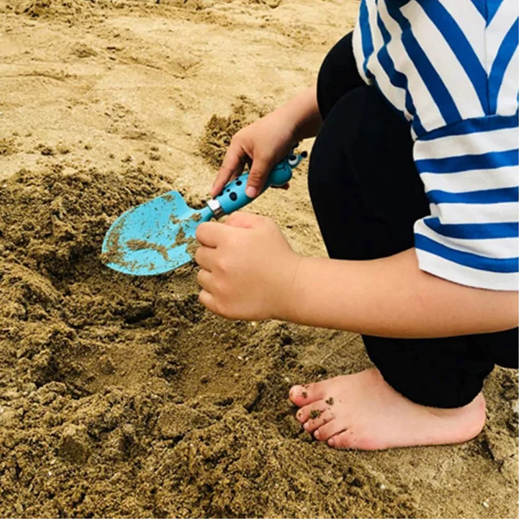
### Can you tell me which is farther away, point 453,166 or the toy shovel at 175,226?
toy shovel at 175,226

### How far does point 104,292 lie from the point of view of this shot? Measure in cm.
84.5

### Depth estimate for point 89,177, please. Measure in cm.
92.8

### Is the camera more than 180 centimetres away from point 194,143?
nope

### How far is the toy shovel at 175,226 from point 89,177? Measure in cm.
15.3

